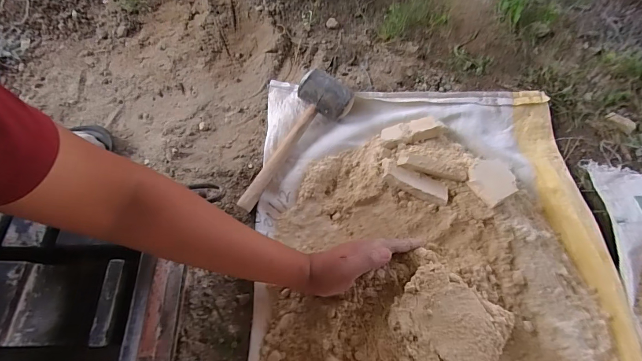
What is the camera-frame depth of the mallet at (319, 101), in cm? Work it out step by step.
Edge pixels: (324, 70), (250, 212)
Physical size across the line of sight ≈ 28.5 cm
Size in pixels = √((324 − 250)² + (212 − 70)²) = 160 px
Focal length ≈ 330 px
Distance = focal length × physical size ÷ size in pixels = 330 × 28.5 ÷ 160 = 58.8 cm
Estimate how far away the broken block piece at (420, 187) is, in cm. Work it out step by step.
Edge pixels: (385, 172), (448, 198)
Physical size across the line of sight ≈ 10.7 cm
Size in pixels = √((448 − 385)² + (198 − 172)²) = 68 px
Distance = focal length × physical size ÷ size in pixels = 330 × 10.7 ÷ 68 = 51.9 cm
